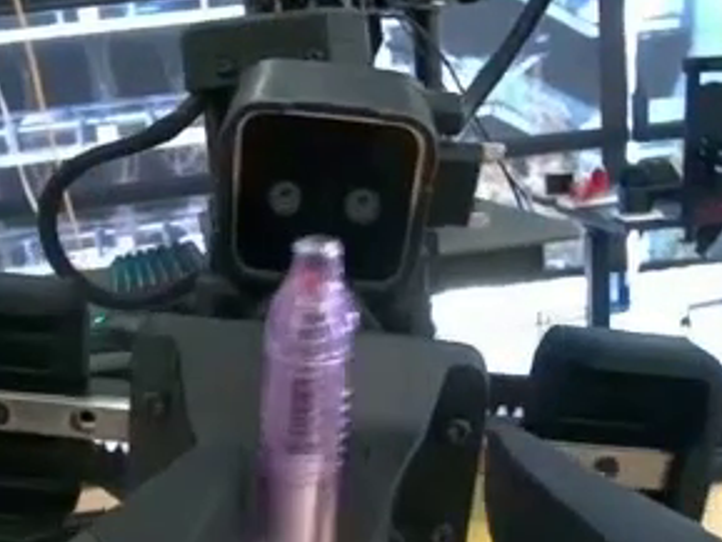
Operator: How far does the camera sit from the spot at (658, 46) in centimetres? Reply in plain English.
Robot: The distance from the camera to the spot at (658, 46) is 371 cm.
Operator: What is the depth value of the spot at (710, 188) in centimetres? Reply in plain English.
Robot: The estimated depth of the spot at (710, 188) from the camera is 227 cm.
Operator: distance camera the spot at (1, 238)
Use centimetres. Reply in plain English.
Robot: The spot at (1, 238) sits 338 cm from the camera.
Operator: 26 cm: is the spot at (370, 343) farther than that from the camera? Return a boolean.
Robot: False
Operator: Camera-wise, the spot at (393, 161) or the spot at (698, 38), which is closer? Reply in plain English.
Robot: Looking at the spot at (393, 161) and the spot at (698, 38), what sits nearer the lens is the spot at (393, 161).
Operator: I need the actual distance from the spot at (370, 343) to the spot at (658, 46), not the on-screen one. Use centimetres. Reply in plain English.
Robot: A string stretched from the spot at (370, 343) to the spot at (658, 46) would measure 390 cm.
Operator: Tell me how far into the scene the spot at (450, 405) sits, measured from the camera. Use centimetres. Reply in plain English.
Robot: The distance between the lens and the spot at (450, 405) is 16 cm.
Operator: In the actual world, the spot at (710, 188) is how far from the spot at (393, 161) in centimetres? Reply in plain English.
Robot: Taking depth into account, the spot at (710, 188) and the spot at (393, 161) are 230 cm apart.
